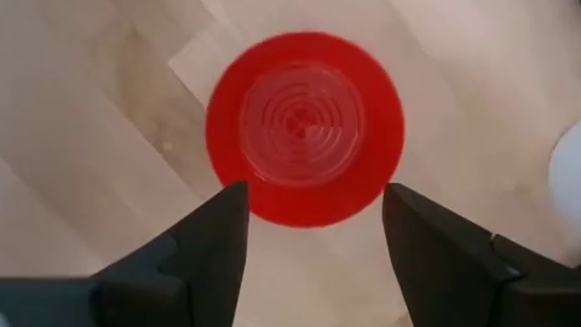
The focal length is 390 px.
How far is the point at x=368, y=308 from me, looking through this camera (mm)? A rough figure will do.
308 mm
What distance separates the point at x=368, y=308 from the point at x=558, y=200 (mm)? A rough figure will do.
170 mm
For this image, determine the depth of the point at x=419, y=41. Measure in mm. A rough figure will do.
280 mm
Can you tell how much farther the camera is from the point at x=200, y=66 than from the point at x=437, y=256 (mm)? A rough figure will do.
189 mm
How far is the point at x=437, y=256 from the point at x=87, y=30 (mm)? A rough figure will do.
272 mm
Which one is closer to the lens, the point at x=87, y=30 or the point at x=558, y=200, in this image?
The point at x=87, y=30
